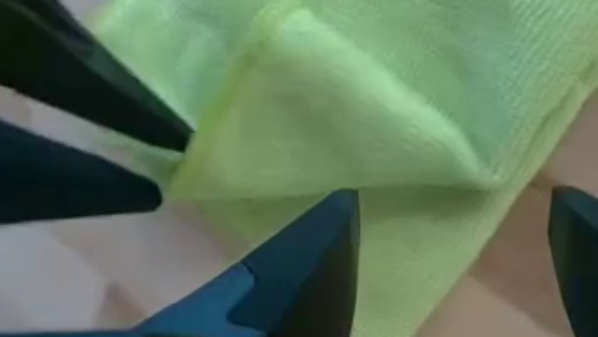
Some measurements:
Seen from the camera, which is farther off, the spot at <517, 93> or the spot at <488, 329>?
The spot at <488, 329>
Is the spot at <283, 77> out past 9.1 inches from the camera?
No
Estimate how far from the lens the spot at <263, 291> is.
2.7 inches
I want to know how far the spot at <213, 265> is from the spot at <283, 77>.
3.2 inches
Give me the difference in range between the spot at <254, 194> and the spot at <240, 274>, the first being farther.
4.7 inches
